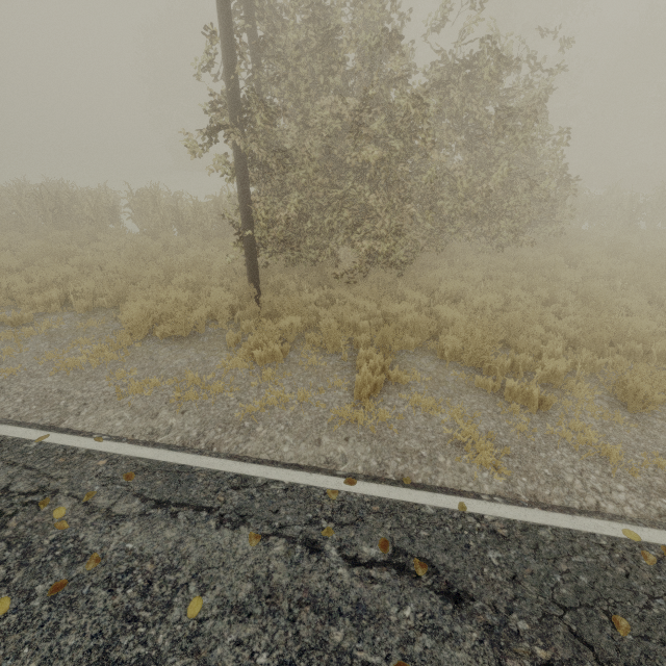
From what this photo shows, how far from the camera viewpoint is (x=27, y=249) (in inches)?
439

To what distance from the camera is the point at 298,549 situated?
3.20 metres

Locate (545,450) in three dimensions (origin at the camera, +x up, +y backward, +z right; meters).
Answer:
(-1.57, -4.46, 2.85)

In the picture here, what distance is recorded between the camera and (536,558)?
3.15 meters

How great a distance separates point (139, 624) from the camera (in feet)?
8.80

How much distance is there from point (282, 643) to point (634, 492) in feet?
13.7

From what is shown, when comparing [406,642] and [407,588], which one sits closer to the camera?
[406,642]

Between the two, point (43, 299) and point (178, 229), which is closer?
point (43, 299)

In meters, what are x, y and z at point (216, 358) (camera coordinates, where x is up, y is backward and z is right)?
(-0.48, -6.26, -2.18)

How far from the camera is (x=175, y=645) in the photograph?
257 centimetres

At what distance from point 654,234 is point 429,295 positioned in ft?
39.1

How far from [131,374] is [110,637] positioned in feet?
13.1

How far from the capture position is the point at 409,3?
29.2 meters

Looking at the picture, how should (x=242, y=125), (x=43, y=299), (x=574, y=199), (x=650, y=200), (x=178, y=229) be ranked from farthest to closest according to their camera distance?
(x=650, y=200) > (x=574, y=199) > (x=178, y=229) > (x=43, y=299) > (x=242, y=125)

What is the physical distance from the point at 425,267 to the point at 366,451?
7007 mm

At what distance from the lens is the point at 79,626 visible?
8.75ft

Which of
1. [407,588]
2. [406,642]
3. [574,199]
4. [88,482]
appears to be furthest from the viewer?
[574,199]

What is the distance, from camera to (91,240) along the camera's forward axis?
12.6 m

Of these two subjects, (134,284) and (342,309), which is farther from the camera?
(134,284)

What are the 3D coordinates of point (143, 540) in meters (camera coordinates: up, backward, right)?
(-2.03, -3.26, -1.86)

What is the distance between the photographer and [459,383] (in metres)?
5.64
